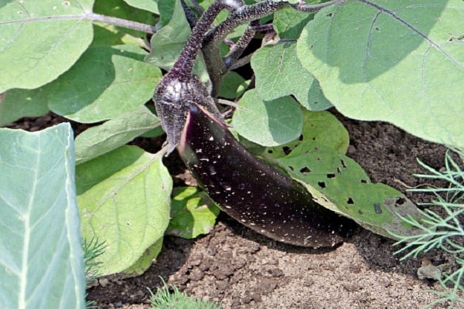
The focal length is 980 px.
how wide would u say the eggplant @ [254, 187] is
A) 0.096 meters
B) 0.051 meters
B
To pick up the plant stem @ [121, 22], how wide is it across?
0.007 meters.
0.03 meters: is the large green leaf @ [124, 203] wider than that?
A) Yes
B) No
A
